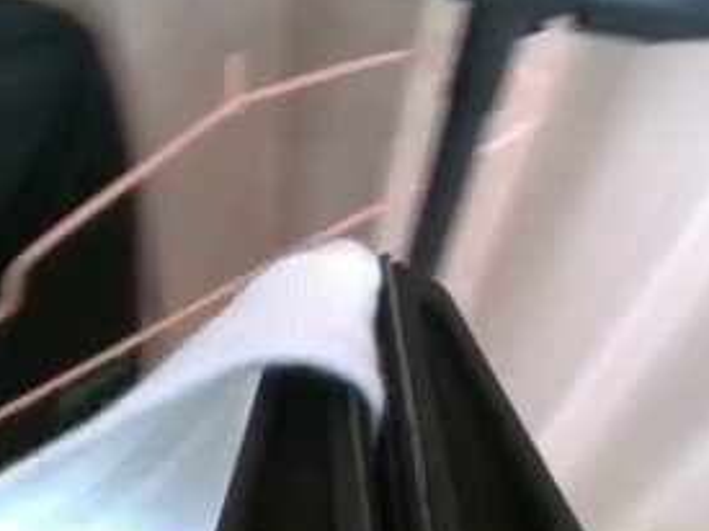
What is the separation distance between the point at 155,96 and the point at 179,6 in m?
0.077

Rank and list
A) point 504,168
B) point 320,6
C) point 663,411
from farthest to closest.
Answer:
point 663,411 > point 504,168 > point 320,6

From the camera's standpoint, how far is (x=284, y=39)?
60.5cm

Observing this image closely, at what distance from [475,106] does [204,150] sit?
402 millimetres

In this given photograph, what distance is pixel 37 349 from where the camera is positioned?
63.8 centimetres

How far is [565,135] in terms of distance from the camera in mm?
660

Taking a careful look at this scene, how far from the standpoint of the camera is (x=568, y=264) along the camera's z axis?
0.762 meters

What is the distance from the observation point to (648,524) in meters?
1.152

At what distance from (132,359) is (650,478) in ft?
2.158

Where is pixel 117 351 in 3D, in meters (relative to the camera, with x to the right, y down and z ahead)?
(-0.221, 0.080, 0.758)

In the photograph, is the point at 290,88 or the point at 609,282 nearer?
the point at 290,88

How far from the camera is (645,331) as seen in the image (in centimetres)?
82.2

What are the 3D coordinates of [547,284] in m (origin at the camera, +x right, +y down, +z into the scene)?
(0.179, 0.019, 0.788)

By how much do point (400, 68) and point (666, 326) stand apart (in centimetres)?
39.4

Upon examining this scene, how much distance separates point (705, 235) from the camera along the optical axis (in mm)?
716

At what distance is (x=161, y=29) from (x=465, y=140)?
32.9 centimetres

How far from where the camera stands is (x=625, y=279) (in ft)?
2.516

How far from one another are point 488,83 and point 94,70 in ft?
1.037

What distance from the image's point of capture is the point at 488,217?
0.735 m

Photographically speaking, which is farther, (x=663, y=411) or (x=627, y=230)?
(x=663, y=411)

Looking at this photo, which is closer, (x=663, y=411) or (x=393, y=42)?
(x=393, y=42)

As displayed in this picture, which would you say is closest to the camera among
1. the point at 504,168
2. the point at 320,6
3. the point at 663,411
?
the point at 320,6

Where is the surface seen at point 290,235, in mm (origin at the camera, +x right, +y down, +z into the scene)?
(-60, -27, 768)
